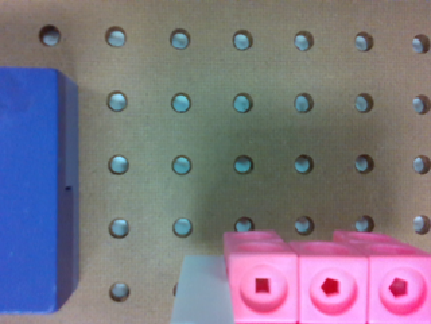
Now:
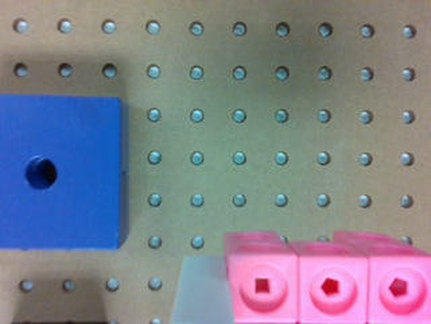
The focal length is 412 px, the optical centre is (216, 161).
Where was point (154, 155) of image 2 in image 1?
[118, 162]
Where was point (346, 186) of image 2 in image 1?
[396, 204]
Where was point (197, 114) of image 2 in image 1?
[181, 100]
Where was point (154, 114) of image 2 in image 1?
[117, 100]
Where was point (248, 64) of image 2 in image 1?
[255, 27]
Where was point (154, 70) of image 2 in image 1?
[117, 36]
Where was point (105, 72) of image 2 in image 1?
[44, 38]
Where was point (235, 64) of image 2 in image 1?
[236, 27]
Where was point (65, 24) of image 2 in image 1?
out of view
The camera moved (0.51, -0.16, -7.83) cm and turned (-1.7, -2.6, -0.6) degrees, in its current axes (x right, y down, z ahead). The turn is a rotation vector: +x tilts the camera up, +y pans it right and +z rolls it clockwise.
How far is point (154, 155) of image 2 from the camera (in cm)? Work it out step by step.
Same point in image 1: (118, 162)
Lens distortion: small
Without the rotation = (118, 162) rotated by (1.7, 2.6, 0.6) degrees = (138, 149)
Shift in x = 138 - 154 = -16 px
Pixels from centre = 138 - 216 = -78 px
Depth = (focal length * move right - pixels from centre * move ahead) / shift = (412 * 0.51 - (-78) * (-7.83)) / (-16) = (210.12 - 610.74) / (-16) = -400.62 / (-16) = 25.0 cm
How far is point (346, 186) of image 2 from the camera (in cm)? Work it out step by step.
Same point in image 1: (396, 204)
Lens distortion: small
Without the rotation = (396, 204) rotated by (1.7, 2.6, 0.6) degrees = (418, 194)
Shift in x = 418 - 346 = 72 px
Pixels from centre = 418 - 216 = 202 px
Depth = (focal length * move right - pixels from centre * move ahead) / shift = (412 * 0.51 - 202 * (-7.83)) / 72 = (210.12 - (-1581.66)) / 72 = 1791.78 / 72 = 24.9 cm
